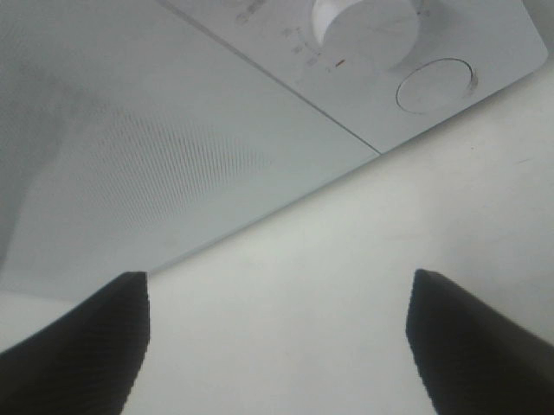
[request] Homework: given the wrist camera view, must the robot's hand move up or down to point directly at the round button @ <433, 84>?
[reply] up
